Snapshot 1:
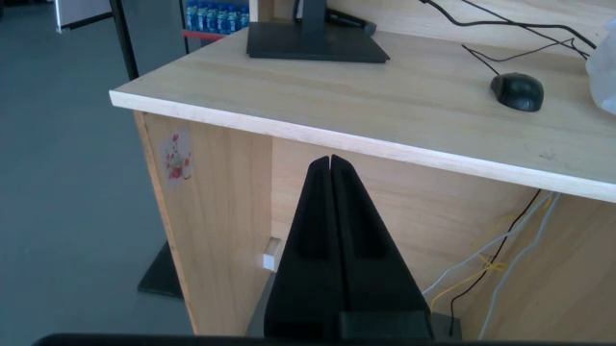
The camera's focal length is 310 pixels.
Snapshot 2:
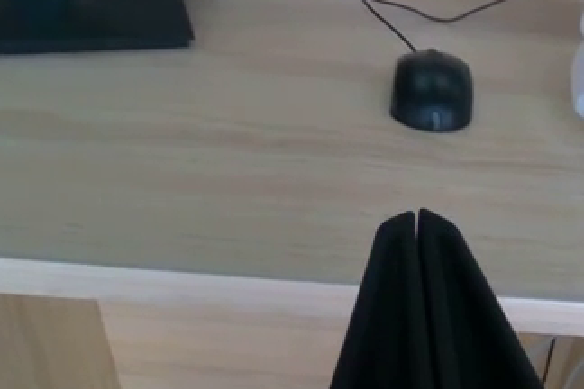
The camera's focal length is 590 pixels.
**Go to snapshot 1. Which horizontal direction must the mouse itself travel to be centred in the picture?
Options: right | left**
left

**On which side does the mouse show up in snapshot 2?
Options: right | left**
right

